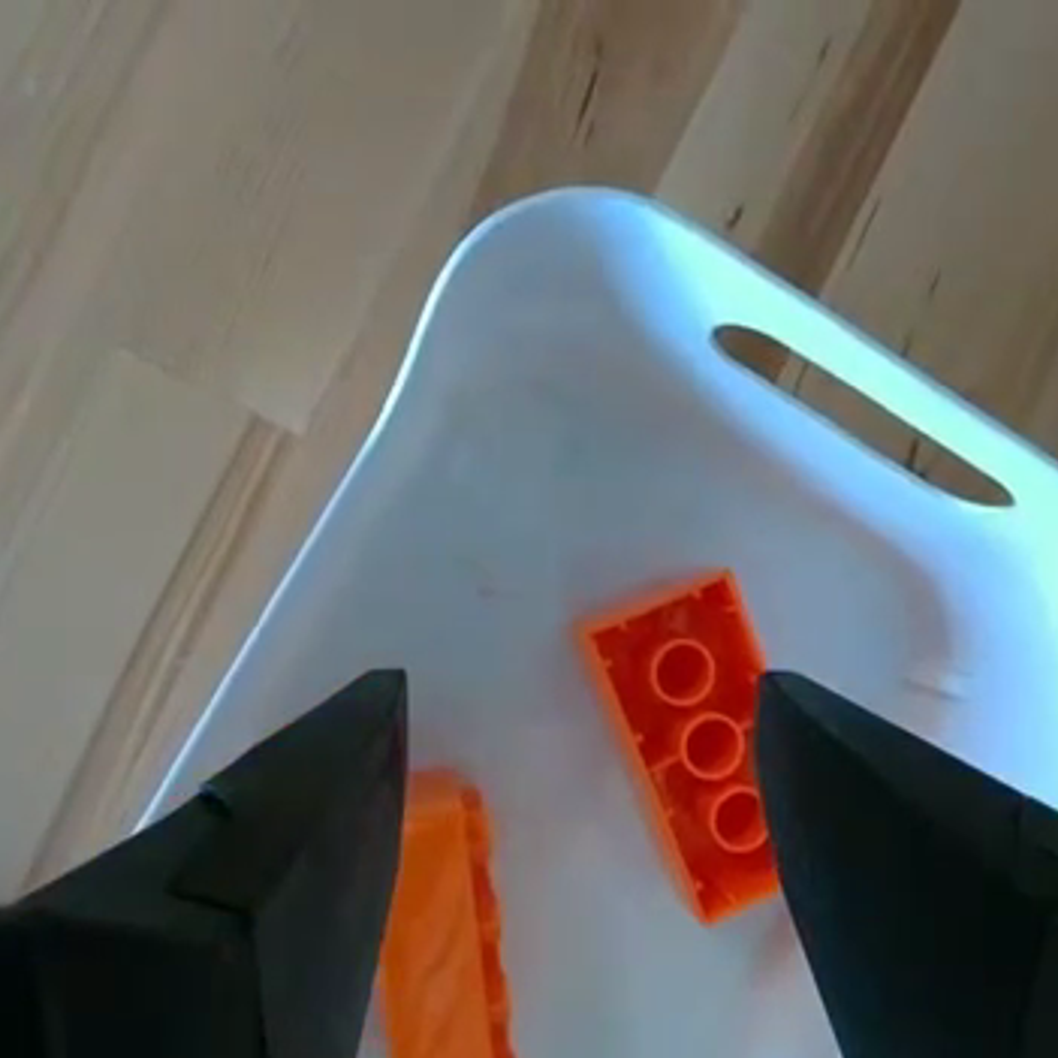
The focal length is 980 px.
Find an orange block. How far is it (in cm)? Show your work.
Pixel: (688, 739)
Opposite edges: (651, 597), (776, 891)
Span in pixels = √((776 - 651)² + (891 - 597)²) = 319 px
Physical span ≈ 6.4 cm
Distance from the camera = focal length · physical span / span in pixels = 980 · 6.4 / 319 = 19.7 cm
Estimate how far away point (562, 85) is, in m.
0.208
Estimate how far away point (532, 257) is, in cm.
14.7
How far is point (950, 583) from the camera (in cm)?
20.7
